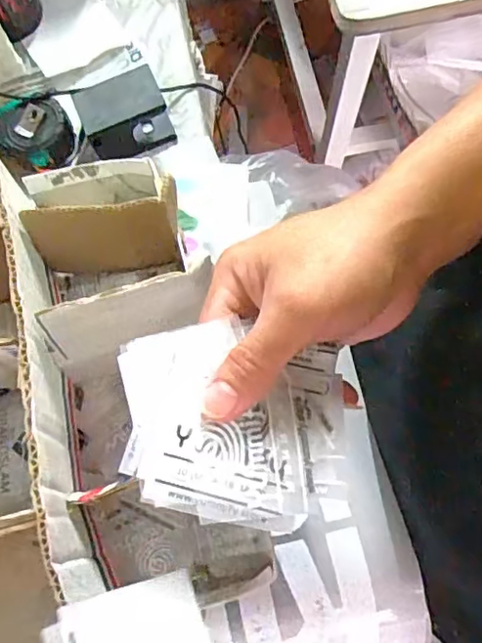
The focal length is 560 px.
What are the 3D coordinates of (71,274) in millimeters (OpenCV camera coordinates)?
(-130, -37, 431)

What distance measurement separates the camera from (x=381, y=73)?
1.083 meters

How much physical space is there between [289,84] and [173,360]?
1.325 m

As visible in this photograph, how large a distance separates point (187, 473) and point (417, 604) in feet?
0.817

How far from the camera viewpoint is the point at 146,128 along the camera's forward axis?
56.9 cm

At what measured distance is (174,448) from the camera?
234mm

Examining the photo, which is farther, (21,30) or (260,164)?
(260,164)

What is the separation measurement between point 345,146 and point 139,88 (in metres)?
0.715

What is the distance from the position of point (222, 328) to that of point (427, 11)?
0.393m

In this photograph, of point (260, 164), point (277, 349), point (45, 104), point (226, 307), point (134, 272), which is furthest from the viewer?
point (260, 164)

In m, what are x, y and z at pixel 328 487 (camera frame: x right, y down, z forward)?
(0.036, 0.069, 0.238)

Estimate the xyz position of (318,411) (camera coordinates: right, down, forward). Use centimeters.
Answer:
(3.4, 4.0, 25.0)

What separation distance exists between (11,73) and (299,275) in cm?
46.7

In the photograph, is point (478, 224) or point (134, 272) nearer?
point (478, 224)

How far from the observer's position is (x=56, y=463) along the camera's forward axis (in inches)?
12.12

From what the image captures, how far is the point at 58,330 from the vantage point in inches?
13.09

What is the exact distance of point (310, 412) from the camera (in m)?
0.249

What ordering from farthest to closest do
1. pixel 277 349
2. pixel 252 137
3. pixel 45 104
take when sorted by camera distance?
pixel 252 137 → pixel 45 104 → pixel 277 349

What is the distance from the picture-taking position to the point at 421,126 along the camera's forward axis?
3.347ft

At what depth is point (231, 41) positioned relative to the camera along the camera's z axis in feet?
4.728

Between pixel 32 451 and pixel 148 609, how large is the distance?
101 mm

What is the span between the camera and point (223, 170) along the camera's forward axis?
56.5cm

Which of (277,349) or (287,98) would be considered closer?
(277,349)
